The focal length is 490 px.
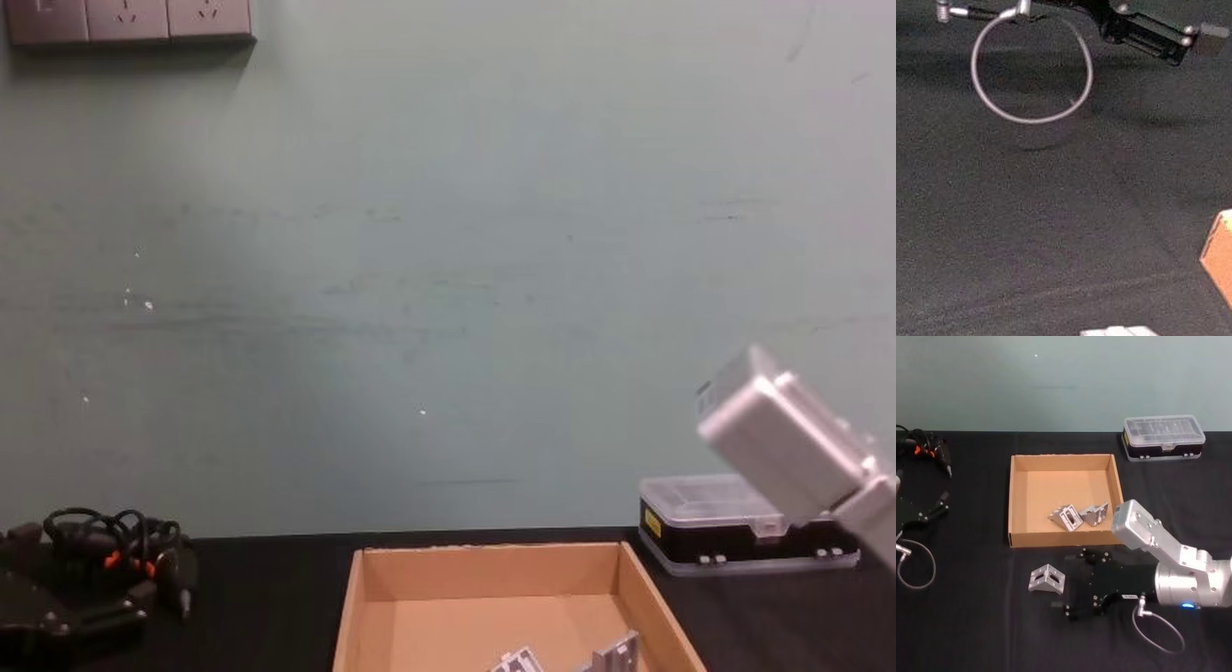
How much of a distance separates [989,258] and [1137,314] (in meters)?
0.09

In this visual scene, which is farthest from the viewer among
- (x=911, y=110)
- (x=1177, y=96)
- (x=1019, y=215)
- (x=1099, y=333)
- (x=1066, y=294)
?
(x=1177, y=96)

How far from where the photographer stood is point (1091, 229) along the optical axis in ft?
0.98

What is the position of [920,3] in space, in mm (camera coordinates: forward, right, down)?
(519, -150, -170)

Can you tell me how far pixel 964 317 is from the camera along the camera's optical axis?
0.24 metres

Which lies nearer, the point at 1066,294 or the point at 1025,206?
the point at 1066,294

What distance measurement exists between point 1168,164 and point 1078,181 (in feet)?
0.24

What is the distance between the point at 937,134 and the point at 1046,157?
0.269ft

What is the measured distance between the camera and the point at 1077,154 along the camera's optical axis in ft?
1.16

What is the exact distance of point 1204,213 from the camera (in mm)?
321

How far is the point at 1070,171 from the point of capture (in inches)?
13.34

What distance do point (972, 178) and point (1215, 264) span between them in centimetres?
16.3

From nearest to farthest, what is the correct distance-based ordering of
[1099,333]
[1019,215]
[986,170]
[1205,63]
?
[1099,333]
[1019,215]
[986,170]
[1205,63]

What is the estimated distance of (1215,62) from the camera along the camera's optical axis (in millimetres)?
488

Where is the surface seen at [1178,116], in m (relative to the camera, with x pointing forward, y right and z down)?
(0.407, 0.094, -0.042)

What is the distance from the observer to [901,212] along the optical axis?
0.966 feet

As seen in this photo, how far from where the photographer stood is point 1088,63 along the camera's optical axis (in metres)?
0.34

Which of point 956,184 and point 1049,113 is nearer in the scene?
point 956,184

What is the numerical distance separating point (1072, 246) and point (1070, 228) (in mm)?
15

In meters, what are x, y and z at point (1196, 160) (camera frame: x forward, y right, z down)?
(0.364, 0.098, -0.005)

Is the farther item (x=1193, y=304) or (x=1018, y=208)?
(x=1018, y=208)

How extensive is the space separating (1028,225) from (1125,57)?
0.24m

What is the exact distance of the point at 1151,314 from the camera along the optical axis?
25.6 centimetres
